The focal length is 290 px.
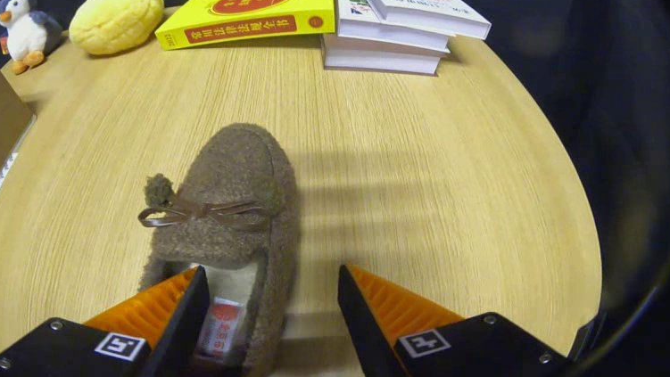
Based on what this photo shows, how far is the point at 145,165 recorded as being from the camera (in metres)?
0.249

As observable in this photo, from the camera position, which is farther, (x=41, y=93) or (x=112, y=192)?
(x=41, y=93)

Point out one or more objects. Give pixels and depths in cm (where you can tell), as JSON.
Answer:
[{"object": "pale wood-grain tabletop", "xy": [435, 179], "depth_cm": 27.3}, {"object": "small plush penguin", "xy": [23, 31]}, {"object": "yellow book", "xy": [250, 12], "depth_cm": 31.9}, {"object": "yellow bun-shaped soft toy", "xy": [117, 19], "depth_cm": 27.8}]

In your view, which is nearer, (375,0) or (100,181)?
(100,181)

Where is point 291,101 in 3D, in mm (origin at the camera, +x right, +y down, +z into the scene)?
(-46, -110, 306)

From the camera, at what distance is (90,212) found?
214mm

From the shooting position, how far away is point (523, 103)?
0.359m

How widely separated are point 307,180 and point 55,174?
29.6 centimetres

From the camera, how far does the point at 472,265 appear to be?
235 mm

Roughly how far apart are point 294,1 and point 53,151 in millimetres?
413

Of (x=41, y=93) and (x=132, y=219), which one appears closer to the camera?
(x=132, y=219)

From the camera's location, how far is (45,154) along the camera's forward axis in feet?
0.767

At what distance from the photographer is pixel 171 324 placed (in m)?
0.086

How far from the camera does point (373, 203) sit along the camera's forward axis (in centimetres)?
25.5

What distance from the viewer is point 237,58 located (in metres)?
0.340

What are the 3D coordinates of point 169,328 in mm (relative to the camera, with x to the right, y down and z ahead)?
(-56, 62, 83)

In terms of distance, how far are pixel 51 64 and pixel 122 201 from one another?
19.03 inches

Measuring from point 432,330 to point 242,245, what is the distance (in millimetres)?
114
